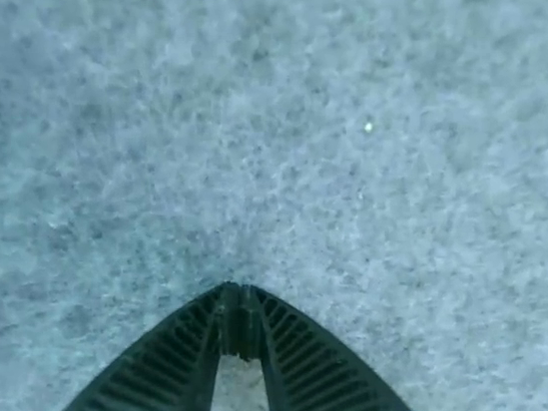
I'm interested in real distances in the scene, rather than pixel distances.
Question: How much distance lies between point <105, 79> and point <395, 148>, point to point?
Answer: approximately 70 mm

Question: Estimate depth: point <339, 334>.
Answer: approximately 120 mm

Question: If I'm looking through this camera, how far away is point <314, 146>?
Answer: approximately 109 mm

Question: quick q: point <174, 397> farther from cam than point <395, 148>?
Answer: nope

